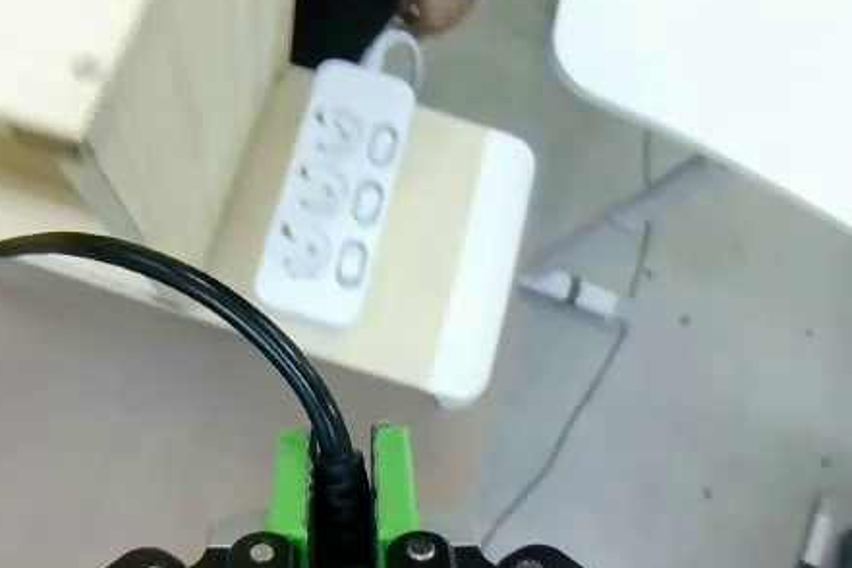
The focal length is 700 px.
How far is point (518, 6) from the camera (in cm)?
166.5
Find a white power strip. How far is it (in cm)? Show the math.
Position in the image: (315, 267)
Edge pixels: (287, 180), (387, 208)
Span in the image = √((387 − 287)² + (208 − 180)²) = 104 px
Real span ≈ 6.7 cm
Depth = focal length × real span / span in the image = 700 × 6.7 / 104 = 45.1 cm
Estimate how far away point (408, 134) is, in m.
0.504
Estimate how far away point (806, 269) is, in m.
1.599
